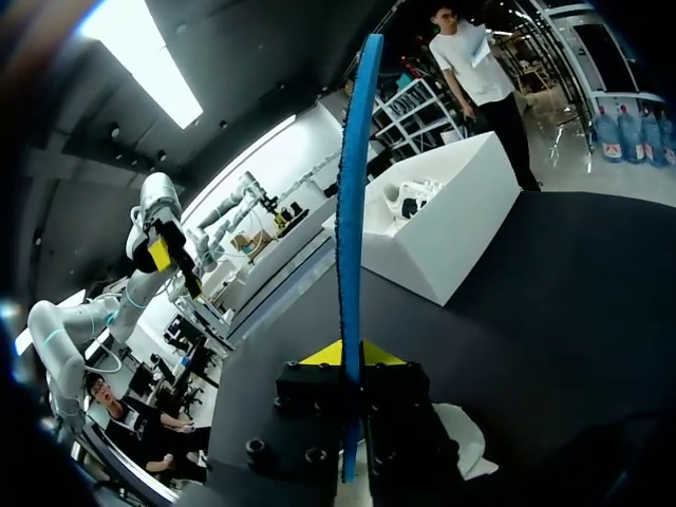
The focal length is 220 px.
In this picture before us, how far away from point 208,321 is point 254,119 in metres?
4.10

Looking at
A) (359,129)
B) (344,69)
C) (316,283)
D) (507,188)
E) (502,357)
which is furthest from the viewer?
(344,69)

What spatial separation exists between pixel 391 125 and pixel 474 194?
4.09m

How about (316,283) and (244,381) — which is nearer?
(244,381)

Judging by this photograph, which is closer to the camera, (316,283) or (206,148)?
(316,283)

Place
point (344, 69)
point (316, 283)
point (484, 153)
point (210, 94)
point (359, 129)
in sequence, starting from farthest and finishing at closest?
point (344, 69)
point (210, 94)
point (316, 283)
point (484, 153)
point (359, 129)

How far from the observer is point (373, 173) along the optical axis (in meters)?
3.31

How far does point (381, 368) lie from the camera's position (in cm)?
8.4

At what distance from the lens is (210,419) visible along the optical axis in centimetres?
201.9

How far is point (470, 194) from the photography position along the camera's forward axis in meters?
0.28

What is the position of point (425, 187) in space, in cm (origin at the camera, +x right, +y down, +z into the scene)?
(15.8, -16.0, 45.5)

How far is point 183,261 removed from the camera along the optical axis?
1.014 ft

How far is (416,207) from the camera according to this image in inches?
18.86

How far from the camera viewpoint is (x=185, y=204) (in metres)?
3.60

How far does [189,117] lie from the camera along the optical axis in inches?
55.40

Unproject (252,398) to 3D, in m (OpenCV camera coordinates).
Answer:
(-0.249, 0.343, 0.428)

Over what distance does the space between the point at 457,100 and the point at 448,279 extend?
3.15 meters

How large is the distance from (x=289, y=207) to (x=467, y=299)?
3830mm

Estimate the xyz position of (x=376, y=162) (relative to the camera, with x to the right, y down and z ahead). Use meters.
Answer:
(0.356, -1.530, 3.225)

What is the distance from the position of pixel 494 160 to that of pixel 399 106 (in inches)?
140.12

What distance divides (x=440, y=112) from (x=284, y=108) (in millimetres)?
3169

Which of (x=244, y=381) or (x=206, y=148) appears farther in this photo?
(x=206, y=148)

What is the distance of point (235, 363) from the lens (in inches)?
26.24
